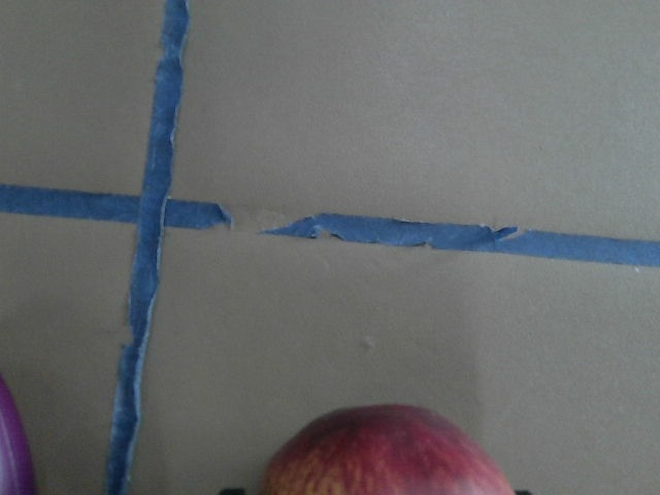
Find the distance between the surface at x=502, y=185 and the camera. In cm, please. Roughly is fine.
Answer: 18cm.
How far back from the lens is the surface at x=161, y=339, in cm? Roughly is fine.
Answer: 17cm.
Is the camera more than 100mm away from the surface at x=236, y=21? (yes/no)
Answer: Yes.
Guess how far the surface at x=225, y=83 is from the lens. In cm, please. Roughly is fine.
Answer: 18cm.
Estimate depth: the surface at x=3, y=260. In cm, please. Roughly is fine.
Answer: 17cm.
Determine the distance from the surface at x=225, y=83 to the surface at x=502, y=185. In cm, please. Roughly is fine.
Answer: 11cm.
